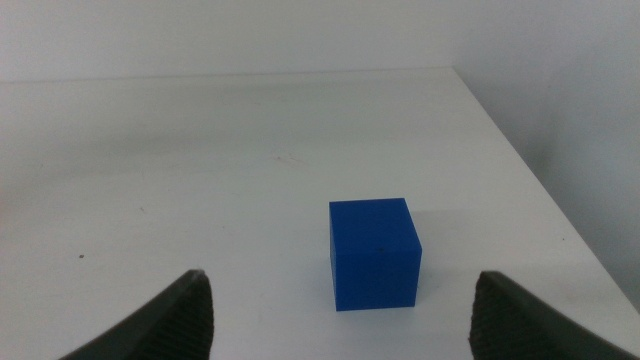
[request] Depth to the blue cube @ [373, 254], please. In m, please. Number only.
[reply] 0.261
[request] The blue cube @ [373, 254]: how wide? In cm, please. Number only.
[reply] 5.2
